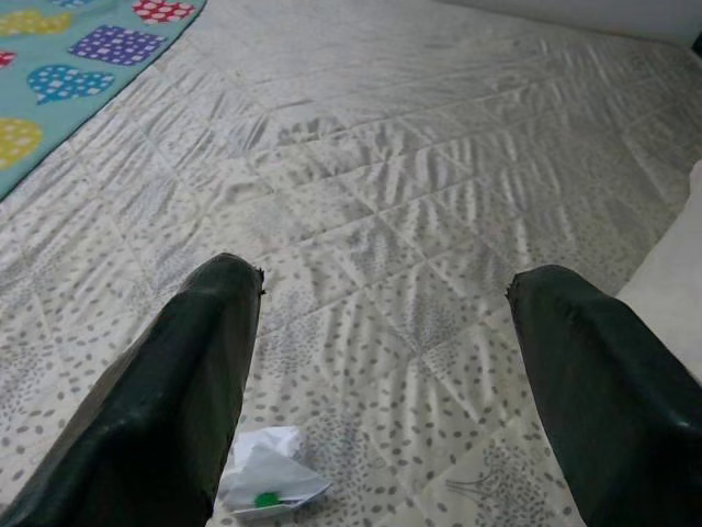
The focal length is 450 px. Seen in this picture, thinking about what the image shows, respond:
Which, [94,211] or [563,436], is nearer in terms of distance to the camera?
[563,436]

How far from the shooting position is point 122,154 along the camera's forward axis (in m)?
0.622

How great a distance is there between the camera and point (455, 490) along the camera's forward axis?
0.382 meters

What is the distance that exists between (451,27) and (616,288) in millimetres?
803

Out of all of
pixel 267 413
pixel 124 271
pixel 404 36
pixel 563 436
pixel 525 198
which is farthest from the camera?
pixel 404 36

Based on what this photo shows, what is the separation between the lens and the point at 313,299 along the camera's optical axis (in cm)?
49.6

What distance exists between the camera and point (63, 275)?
479 millimetres

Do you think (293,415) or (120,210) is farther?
(120,210)

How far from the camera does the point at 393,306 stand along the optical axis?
1.651ft

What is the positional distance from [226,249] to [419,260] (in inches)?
9.24

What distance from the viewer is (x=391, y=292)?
0.516 meters

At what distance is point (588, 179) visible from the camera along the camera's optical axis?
73.2 cm

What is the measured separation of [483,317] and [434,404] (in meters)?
0.129

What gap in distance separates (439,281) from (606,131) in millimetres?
568

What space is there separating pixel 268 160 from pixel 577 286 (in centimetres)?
60.8

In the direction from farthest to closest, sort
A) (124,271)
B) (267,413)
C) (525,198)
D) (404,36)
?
1. (404,36)
2. (525,198)
3. (124,271)
4. (267,413)

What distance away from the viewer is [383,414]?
0.418m

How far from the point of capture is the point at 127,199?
0.565m

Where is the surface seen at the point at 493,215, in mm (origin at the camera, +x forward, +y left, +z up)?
(634, -203, 65)

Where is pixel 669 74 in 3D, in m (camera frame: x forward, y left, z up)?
(1.062, -0.764, 0.450)

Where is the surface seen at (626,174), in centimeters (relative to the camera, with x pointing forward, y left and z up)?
(76.4, -47.6, 15.1)

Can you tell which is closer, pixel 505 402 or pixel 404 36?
pixel 505 402

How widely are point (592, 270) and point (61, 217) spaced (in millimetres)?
672
